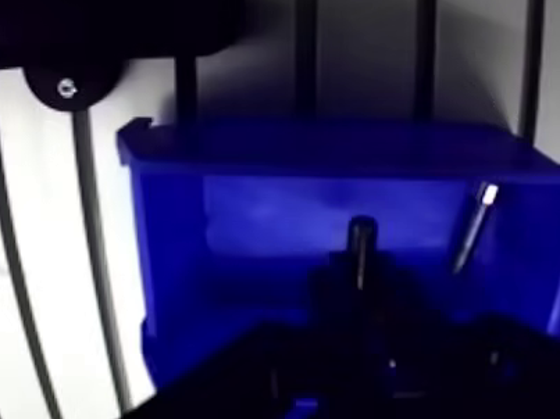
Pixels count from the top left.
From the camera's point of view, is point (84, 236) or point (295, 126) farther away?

point (84, 236)

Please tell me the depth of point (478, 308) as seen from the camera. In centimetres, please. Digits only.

23.2

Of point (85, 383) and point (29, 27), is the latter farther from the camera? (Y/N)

N

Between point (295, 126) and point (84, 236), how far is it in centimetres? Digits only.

11.8

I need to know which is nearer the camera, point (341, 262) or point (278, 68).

point (341, 262)

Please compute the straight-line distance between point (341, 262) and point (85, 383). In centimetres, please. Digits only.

19.3

